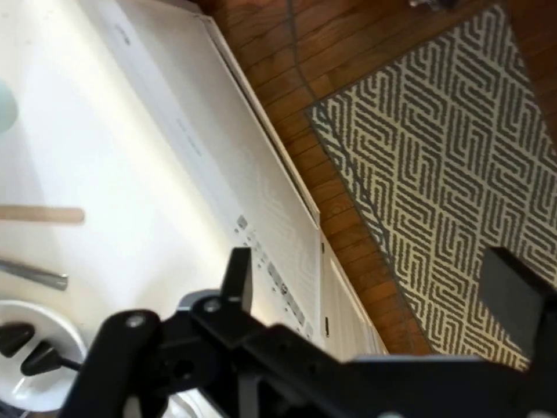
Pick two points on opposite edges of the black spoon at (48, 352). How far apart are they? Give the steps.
Actual span ≈ 2.9 cm
Opposite edges: (47, 341), (51, 370)
Apparent span = √((51 - 47)² + (370 - 341)²) = 29 px
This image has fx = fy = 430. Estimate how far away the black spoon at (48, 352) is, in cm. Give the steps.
Distance from the camera = focal length · actual span / apparent span = 430 · 2.9 / 29 = 43.0 cm
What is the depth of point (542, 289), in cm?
12.6
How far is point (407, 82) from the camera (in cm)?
124.6
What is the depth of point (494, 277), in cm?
15.1
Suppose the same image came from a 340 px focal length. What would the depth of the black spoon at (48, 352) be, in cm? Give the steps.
Distance from the camera = focal length · actual span / apparent span = 340 · 2.9 / 29 = 34.0 cm
